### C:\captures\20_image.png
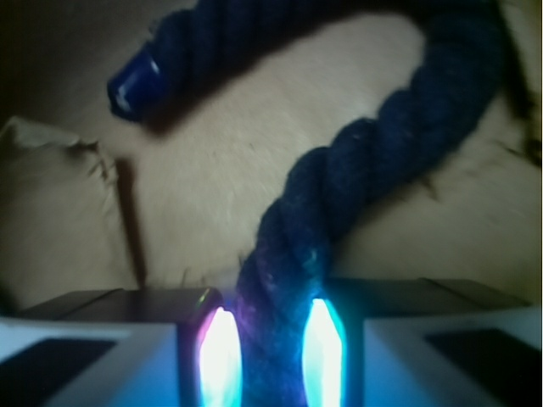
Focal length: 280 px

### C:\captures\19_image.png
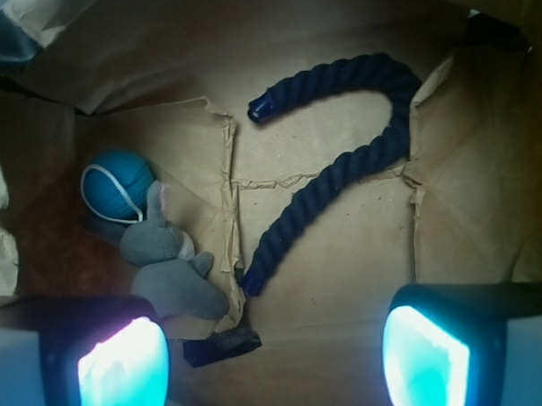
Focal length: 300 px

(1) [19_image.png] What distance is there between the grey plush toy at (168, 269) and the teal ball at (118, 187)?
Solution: 50 millimeters
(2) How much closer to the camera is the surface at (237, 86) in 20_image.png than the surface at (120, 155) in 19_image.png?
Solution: 87 millimeters
